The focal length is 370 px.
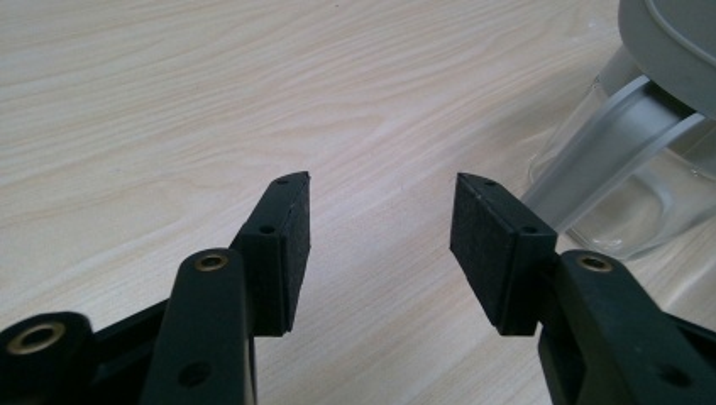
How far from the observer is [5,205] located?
0.565 ft

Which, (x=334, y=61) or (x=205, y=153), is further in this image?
(x=334, y=61)

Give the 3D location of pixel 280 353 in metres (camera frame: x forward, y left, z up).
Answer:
(0.148, 0.032, -0.061)

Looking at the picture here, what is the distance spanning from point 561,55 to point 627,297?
286 mm

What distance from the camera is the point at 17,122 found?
200mm

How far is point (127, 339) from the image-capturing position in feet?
0.220

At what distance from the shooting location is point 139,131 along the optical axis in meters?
0.205

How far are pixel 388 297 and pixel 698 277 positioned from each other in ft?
0.532

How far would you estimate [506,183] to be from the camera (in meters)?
0.209

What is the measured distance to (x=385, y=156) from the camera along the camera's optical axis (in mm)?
212

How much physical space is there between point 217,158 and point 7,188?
0.098 m

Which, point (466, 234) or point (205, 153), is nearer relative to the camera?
point (466, 234)

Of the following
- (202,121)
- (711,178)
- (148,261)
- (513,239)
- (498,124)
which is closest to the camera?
(513,239)

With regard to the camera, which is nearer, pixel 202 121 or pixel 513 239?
pixel 513 239

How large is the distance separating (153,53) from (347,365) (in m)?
0.231

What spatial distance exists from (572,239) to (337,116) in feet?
0.488

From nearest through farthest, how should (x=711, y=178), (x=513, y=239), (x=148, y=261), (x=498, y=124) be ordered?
(x=513, y=239) → (x=711, y=178) → (x=148, y=261) → (x=498, y=124)

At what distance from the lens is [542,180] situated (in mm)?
150

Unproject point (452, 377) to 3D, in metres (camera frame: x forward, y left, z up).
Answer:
(0.149, -0.039, -0.071)

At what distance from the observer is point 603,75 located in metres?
0.154

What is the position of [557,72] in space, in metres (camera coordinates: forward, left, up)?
(0.275, -0.150, 0.098)

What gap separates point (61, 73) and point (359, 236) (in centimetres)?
21.1

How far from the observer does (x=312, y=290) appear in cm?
16.4
